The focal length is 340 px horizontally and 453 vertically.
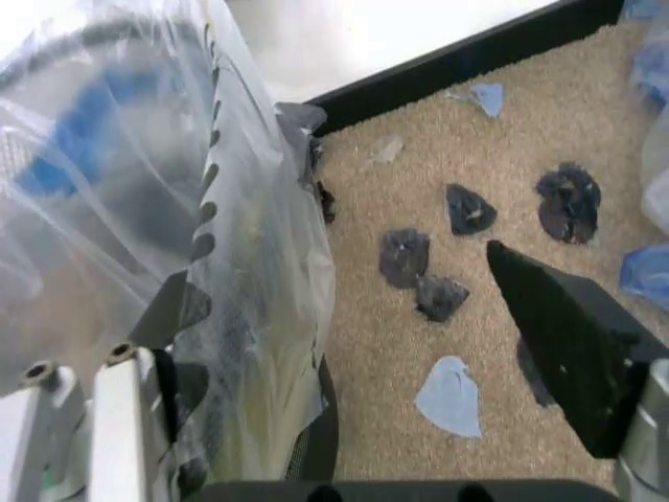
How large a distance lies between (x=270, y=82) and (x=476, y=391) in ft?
1.214

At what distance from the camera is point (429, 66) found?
1.545 feet

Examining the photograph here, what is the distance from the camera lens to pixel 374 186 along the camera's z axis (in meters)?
0.454

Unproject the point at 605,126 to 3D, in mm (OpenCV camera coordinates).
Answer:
(337, -117, 410)

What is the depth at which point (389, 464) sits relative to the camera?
0.318m

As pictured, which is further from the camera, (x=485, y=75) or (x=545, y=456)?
(x=485, y=75)

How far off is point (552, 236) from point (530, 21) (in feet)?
0.788

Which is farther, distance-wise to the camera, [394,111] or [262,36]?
[394,111]

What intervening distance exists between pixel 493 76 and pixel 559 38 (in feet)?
0.318

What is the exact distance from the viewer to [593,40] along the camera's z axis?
1.533 ft

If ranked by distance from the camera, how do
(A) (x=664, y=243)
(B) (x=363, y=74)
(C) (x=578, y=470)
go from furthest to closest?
(B) (x=363, y=74) → (A) (x=664, y=243) → (C) (x=578, y=470)

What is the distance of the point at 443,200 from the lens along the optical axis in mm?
421

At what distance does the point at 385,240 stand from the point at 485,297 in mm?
123

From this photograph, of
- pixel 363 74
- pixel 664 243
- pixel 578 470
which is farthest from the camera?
pixel 363 74

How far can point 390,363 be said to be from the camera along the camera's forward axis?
35.5cm

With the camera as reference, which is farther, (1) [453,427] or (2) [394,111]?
(2) [394,111]

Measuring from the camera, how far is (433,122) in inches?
18.72

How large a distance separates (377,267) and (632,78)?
1.204 ft

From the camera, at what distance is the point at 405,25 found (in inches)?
17.02

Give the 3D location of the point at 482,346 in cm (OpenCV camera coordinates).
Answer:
(15.4, 7.1, 34.2)

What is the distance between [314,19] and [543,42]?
0.326 meters

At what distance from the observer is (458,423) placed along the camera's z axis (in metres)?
0.318

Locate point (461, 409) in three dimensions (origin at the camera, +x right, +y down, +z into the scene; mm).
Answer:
(125, 112, 322)
